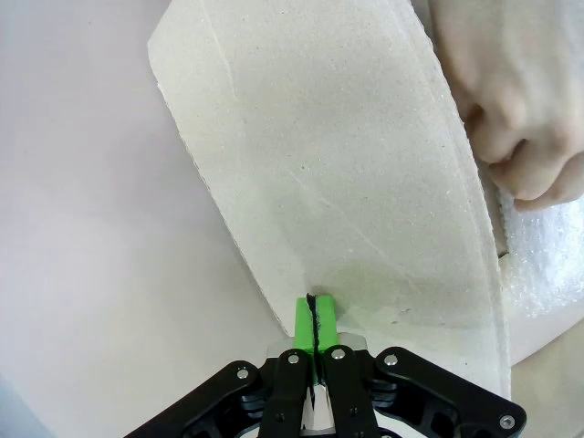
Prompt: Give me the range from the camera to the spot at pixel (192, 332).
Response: 222 millimetres

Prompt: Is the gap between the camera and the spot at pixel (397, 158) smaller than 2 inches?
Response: no

